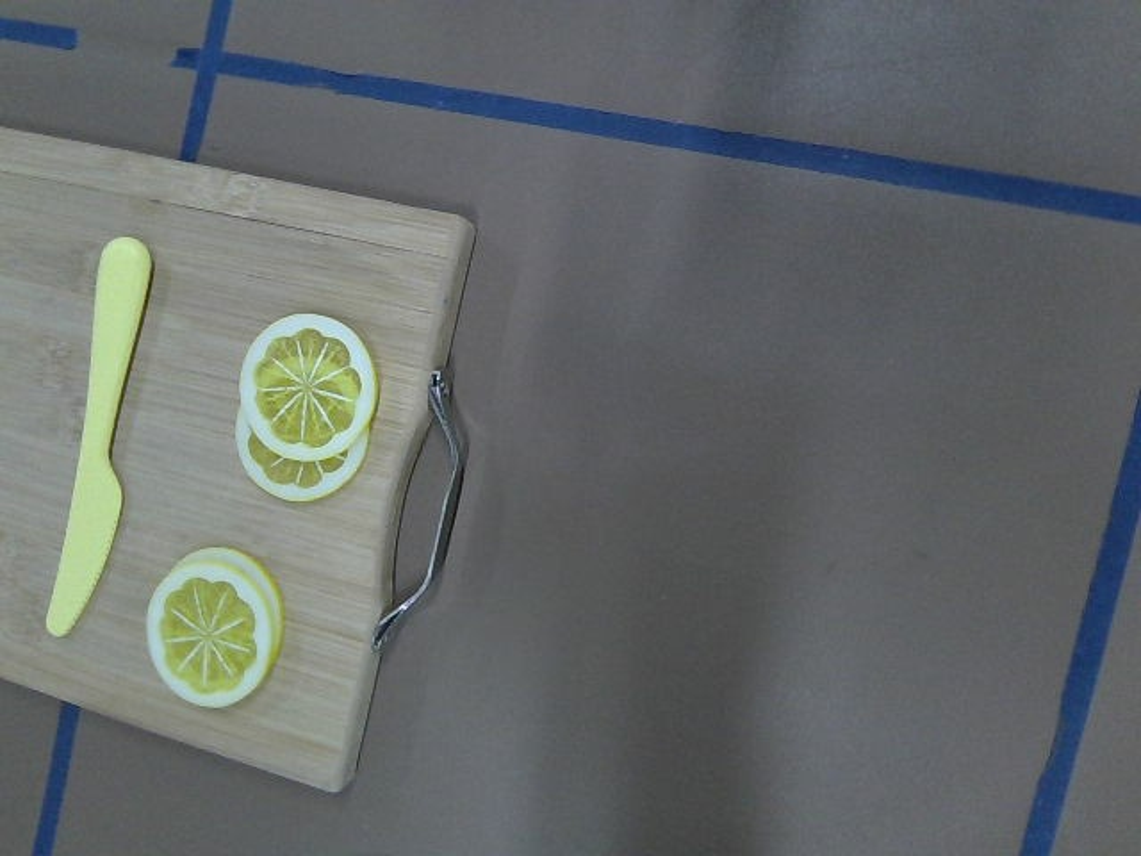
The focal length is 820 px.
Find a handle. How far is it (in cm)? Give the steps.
Pixel: (125, 263)
Opposite edges: (94, 452), (130, 237)
Span in pixels = √((130 - 94)² + (452 - 237)²) = 218 px
Actual span ≈ 9.1 cm
Depth = focal length × actual span / span in pixels = 820 × 9.1 / 218 = 34.2 cm
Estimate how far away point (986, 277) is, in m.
0.296
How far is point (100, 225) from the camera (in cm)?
35.0
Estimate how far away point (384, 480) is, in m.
0.324
